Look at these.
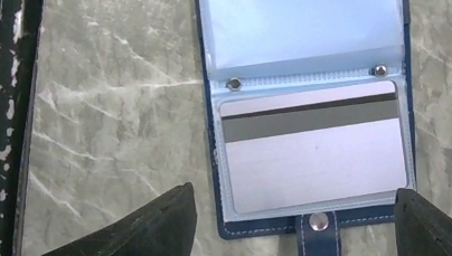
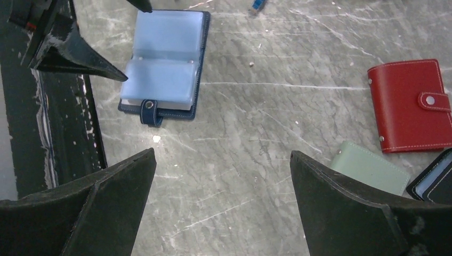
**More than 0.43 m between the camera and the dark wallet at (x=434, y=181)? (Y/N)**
N

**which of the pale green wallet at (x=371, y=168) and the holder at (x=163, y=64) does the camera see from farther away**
holder

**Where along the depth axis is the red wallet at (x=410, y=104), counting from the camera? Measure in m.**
0.263

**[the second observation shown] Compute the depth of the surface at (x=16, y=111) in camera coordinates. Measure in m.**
0.322

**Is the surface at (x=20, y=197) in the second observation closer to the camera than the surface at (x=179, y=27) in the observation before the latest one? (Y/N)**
N

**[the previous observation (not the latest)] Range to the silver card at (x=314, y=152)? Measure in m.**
0.233

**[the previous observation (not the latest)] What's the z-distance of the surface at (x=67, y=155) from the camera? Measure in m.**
0.256

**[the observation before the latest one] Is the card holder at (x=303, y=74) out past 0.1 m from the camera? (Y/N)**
Y

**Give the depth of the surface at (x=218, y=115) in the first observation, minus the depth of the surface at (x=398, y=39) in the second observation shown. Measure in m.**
-0.066

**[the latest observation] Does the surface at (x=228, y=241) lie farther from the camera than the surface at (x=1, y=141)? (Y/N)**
N

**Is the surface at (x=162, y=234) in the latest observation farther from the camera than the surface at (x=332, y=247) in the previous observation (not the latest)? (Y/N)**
Y

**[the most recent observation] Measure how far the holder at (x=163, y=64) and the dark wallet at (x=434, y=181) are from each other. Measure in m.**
0.347

